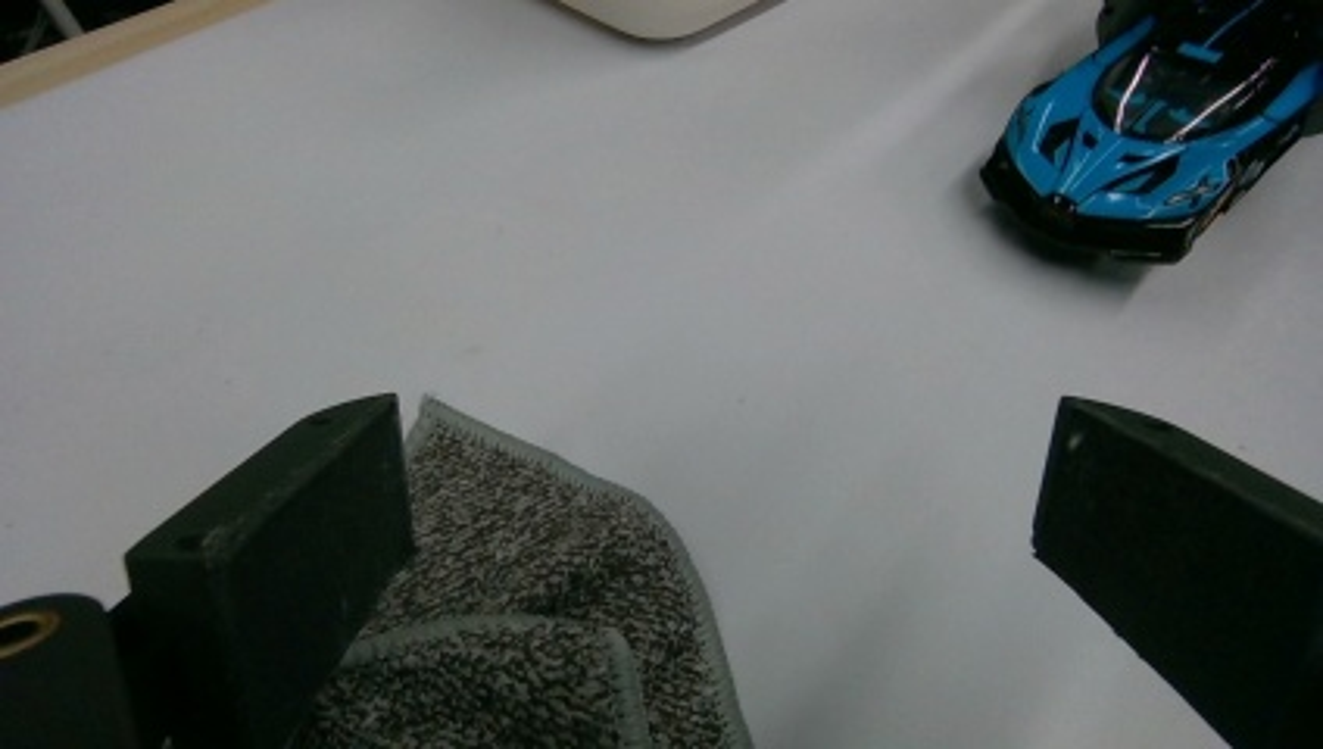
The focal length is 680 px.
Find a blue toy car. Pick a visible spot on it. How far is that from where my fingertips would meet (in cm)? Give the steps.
Where the fingertips would meet: pixel (719, 419), depth ≈ 11.4 cm
Blue toy car: pixel (1162, 126), depth ≈ 21.4 cm
Forward = object depth − fingertip depth = 21.4 − 11.4 = 10.0 cm
Right of the fingertips ≈ 15.0 cm
Down from the fingertips ≈ -8.7 cm
Total distance = √(forward² + right² + down²) = √(10.0² + 15.0² + (-8.7)²) = 20.0 cm
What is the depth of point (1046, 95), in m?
0.231
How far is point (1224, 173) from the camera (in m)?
0.206
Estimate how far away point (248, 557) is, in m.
0.062
